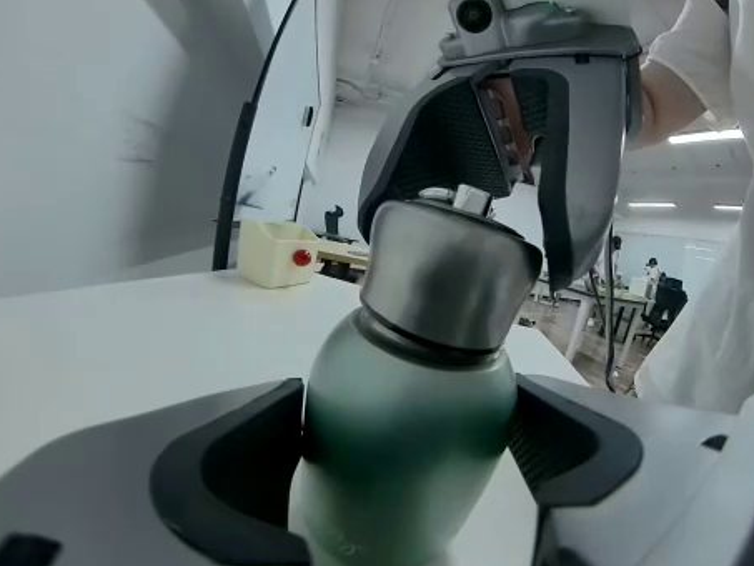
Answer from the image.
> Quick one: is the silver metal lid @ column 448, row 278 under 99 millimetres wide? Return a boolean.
true
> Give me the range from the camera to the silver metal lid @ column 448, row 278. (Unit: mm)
69 millimetres
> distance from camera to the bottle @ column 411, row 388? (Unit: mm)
69 millimetres
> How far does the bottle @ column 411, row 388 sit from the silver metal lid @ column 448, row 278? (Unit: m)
0.03 metres
